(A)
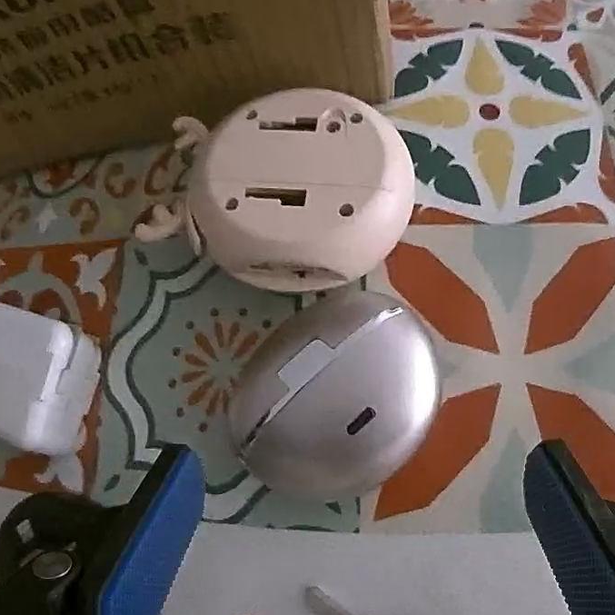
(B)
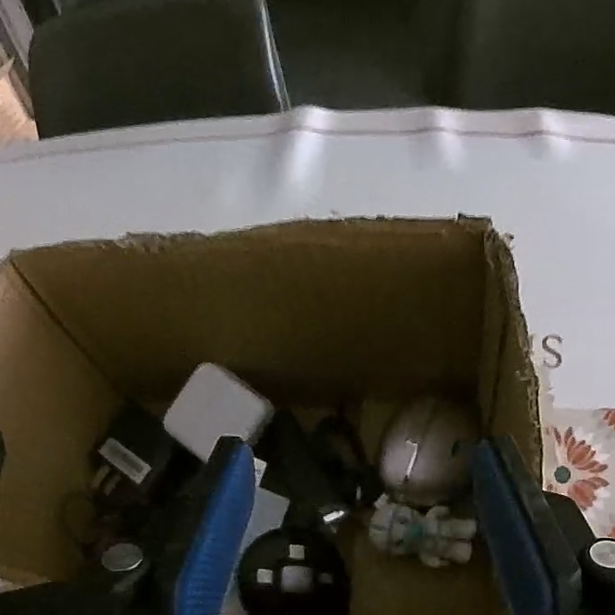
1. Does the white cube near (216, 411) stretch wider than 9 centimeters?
No.
